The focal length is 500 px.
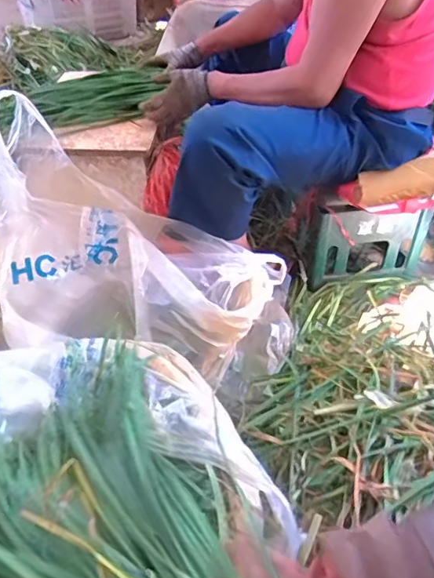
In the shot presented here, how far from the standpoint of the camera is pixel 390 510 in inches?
25.23

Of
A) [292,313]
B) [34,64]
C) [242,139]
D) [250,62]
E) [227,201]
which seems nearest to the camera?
[242,139]

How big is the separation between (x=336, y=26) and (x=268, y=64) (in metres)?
0.40

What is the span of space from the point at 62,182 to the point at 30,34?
1349 millimetres

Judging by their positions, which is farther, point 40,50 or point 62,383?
point 40,50

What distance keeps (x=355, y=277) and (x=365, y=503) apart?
672 millimetres

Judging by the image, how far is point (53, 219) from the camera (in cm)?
98.3

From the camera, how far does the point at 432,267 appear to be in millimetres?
1288

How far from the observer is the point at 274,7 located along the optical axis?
1167 mm

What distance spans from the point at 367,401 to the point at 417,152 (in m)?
0.57

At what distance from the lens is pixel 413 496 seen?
2.119 ft

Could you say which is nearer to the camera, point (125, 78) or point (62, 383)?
point (62, 383)

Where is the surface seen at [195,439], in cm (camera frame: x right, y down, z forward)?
(-2.6, 16.5, 59.6)

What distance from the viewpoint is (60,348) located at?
721 mm

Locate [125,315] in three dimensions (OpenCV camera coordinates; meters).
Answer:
(-0.180, 0.047, 0.994)

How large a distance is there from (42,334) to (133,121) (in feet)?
1.67

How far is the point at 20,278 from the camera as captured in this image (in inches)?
37.42

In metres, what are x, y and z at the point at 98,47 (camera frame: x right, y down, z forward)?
(-0.568, -1.154, 2.216)

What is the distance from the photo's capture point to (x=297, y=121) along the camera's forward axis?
0.93 meters

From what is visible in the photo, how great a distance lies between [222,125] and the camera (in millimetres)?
837

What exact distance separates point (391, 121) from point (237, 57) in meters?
0.53

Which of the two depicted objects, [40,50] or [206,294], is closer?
[206,294]

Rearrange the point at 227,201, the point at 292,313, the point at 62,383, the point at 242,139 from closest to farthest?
the point at 62,383 < the point at 242,139 < the point at 227,201 < the point at 292,313
